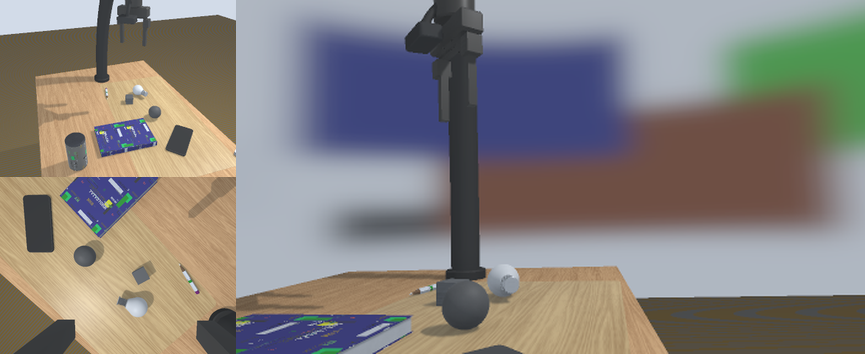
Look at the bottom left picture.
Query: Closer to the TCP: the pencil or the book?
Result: the pencil
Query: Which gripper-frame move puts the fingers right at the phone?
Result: left 10.7 in, up 5.9 in, forward 11.8 in
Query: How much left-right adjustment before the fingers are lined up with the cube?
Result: right 0.5 in
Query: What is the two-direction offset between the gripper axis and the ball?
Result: left 5.0 in, up 2.3 in
